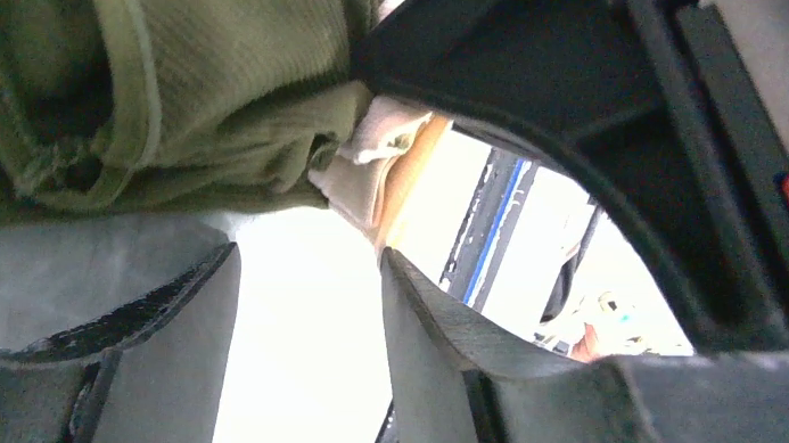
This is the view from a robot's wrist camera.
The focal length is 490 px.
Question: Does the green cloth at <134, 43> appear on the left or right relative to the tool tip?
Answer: Left.

